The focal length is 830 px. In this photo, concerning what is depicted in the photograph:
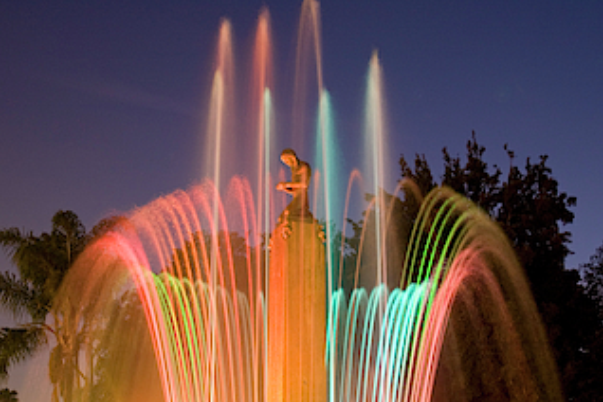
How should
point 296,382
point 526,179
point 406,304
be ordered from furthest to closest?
point 526,179, point 406,304, point 296,382

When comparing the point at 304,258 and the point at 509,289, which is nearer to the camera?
the point at 304,258

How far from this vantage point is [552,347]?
1250 inches

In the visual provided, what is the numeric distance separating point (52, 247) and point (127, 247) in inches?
137

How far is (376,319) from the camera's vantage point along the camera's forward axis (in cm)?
2658

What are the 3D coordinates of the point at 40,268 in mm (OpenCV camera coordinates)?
(-10265, 2671, 32477)

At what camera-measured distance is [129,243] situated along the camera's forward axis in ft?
95.2

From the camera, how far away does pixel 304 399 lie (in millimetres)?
11820

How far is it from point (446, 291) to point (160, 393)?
14.9m

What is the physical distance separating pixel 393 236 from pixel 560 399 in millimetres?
10141

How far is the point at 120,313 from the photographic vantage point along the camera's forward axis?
35795mm

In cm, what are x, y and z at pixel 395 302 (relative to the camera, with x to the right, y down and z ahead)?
(310, 337, 2726)

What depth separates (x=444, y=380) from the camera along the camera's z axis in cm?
3124

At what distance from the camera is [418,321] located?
2657 centimetres

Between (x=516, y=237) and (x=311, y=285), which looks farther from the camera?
(x=516, y=237)

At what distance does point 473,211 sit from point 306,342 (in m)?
24.4

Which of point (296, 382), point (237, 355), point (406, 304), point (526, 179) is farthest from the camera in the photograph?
point (526, 179)

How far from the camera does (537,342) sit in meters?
31.3

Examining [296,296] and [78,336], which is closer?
[296,296]

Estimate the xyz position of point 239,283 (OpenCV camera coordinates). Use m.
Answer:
(-3.03, 4.09, 40.63)

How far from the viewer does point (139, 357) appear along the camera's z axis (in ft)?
122

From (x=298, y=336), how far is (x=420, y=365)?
39.5 ft

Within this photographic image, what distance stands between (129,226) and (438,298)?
1275cm
